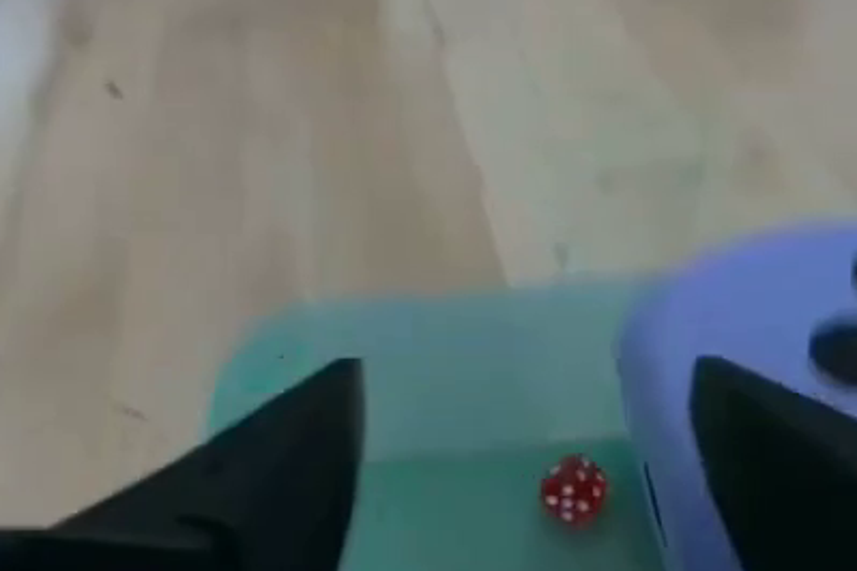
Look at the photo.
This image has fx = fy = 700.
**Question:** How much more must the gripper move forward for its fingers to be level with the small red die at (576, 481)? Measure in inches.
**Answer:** Looks like 2.5 in.

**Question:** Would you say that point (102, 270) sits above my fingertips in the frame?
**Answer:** Yes.

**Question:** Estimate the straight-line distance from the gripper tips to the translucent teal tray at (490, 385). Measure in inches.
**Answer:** 4.3 in.

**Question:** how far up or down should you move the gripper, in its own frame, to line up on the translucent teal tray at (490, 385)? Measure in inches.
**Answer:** Go 2.2 in down.

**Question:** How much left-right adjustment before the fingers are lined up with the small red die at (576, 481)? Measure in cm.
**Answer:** Around 2.2 cm right.

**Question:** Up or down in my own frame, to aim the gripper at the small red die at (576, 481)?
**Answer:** Shift down.

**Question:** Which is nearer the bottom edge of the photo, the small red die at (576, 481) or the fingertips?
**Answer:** The small red die at (576, 481) is closer to the bottom edge than the fingertips.

